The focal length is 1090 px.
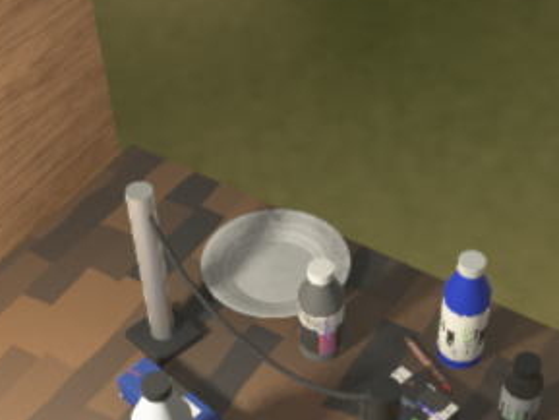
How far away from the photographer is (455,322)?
1.24 metres

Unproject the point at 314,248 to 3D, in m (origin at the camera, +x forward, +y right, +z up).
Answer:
(1.433, 0.046, -0.051)

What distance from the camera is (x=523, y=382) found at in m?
1.17

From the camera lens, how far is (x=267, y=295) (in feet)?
4.53

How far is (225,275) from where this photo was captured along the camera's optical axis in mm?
1401

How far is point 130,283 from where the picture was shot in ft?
4.62

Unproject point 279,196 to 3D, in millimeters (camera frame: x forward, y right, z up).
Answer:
(2507, 0, 31)

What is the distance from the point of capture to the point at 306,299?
1.24 m

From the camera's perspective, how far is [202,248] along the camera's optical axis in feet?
4.76

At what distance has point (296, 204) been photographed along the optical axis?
8.159ft

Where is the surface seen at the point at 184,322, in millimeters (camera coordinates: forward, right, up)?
(1338, -117, -138)

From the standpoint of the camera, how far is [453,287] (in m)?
1.22
